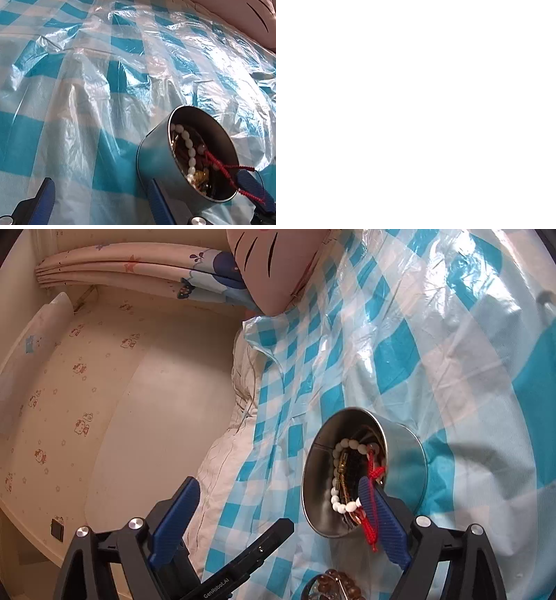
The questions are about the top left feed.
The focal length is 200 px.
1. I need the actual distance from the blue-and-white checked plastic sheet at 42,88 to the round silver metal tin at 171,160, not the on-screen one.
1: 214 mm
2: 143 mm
2
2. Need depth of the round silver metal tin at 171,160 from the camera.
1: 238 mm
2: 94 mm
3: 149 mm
3
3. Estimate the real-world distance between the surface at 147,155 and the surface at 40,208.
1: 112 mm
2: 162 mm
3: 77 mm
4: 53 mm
1
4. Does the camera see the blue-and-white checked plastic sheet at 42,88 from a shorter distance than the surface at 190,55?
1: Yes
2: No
1
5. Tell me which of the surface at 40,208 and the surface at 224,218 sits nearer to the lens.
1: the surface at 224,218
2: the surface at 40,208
2
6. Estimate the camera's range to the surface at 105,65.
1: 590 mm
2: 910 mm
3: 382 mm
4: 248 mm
4
